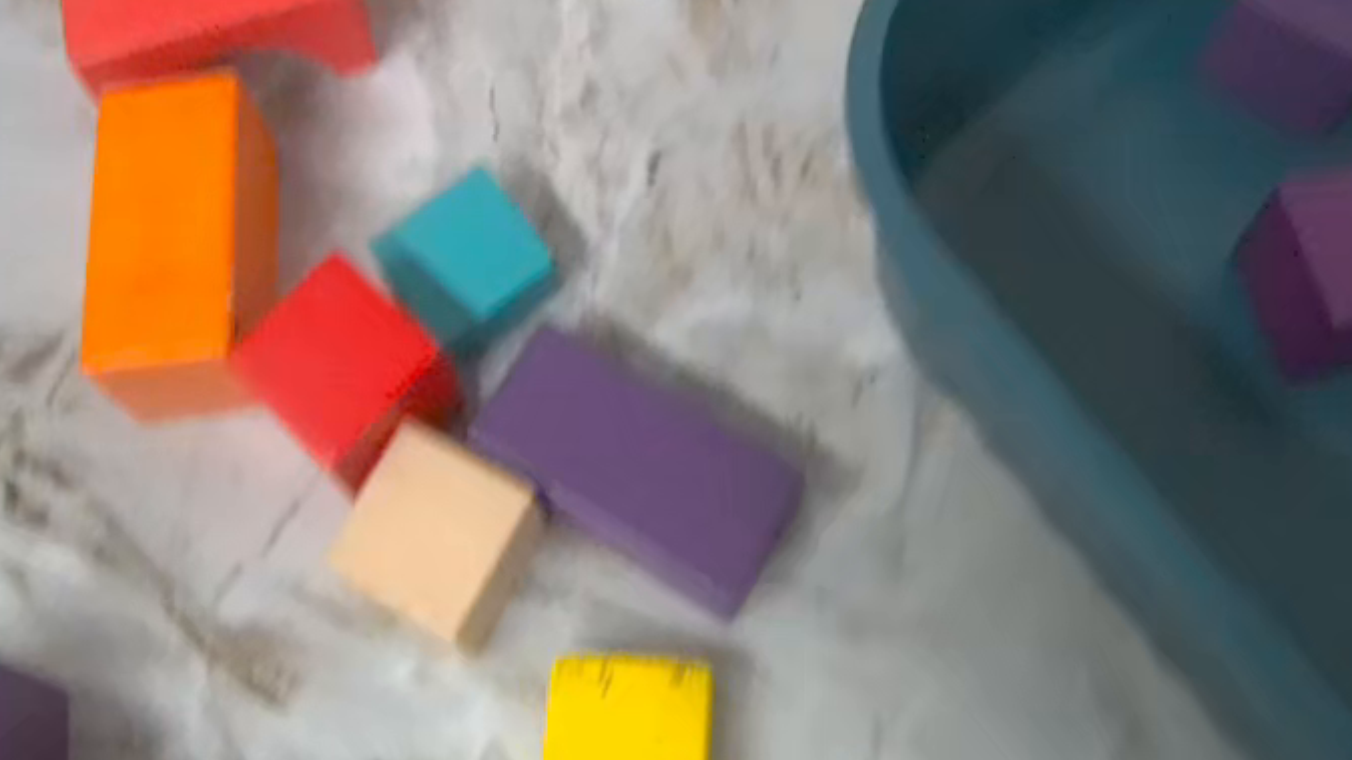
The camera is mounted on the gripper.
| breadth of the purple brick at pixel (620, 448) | 3 centimetres. |
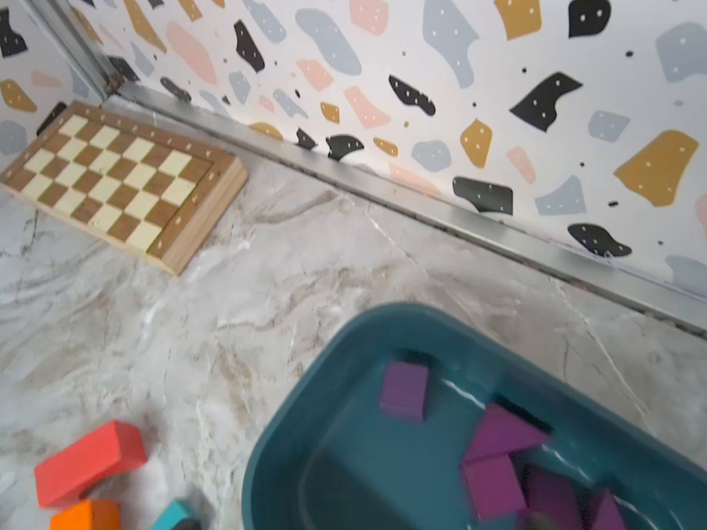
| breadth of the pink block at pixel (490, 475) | 3 centimetres. |
